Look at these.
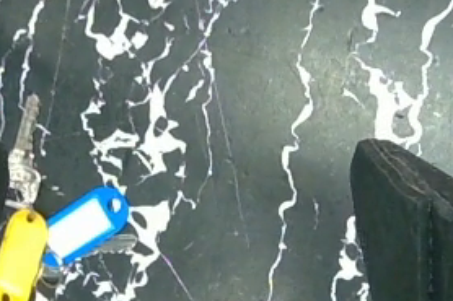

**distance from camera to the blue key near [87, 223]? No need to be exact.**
289mm

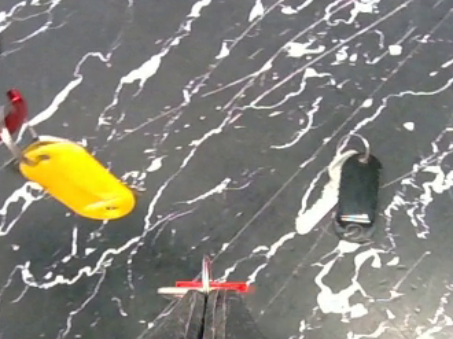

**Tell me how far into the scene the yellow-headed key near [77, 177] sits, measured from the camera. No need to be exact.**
170mm

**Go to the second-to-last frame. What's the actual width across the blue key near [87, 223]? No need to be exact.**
22mm

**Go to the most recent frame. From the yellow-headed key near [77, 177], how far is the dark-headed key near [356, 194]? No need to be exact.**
159mm

